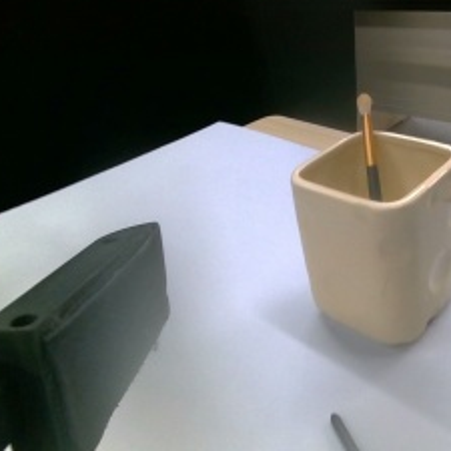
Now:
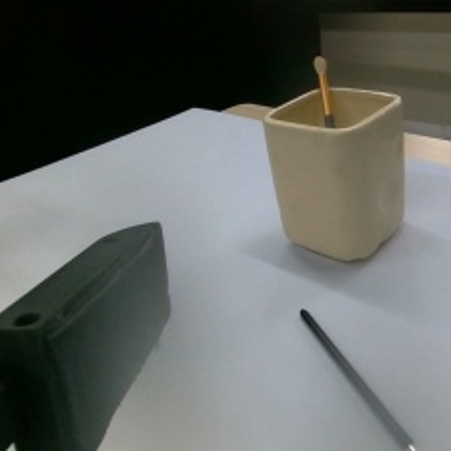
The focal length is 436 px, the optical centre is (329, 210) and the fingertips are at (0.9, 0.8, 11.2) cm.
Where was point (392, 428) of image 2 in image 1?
out of view
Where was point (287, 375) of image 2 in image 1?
out of view
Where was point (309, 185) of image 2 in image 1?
[346, 260]
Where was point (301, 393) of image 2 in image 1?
out of view
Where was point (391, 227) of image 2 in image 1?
[442, 301]
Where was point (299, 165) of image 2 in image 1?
[334, 237]
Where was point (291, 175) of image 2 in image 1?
[324, 245]
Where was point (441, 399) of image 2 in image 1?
out of view
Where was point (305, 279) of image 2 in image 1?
[337, 366]
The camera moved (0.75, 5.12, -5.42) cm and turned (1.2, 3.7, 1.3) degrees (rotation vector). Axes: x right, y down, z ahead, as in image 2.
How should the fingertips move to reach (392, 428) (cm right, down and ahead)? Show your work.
In image 1: out of view, so can't triangulate
Depth by eye ≈ 21.6 cm
Right of the camera = (x - centre x) · depth / focal length = (392 - 329) · 21.6 / 436 = 3.1 cm
Down from the camera = (y - centre y) · depth / focal length = (428 - 210) · 21.6 / 436 = 10.8 cm
From the fingertips = (right, down, depth) - fingertips = (3.1, 10.8, 21.6) - (0.9, 0.8, 11.2) = (2.2, 10.0, 10.4) cm
Between the fingers? no
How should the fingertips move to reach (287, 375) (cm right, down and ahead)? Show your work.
In image 1: out of view, so can't triangulate
Depth by eye ≈ 25.1 cm
Right of the camera = (x - centre x) · depth / focal length = (287 - 329) · 25.1 / 436 = -2.4 cm
Down from the camera = (y - centre y) · depth / focal length = (375 - 210) · 25.1 / 436 = 9.5 cm
From the fingertips = (right, down, depth) - fingertips = (-2.4, 9.5, 25.1) - (0.9, 0.8, 11.2) = (-3.3, 8.7, 13.9) cm
Between the fingers? no
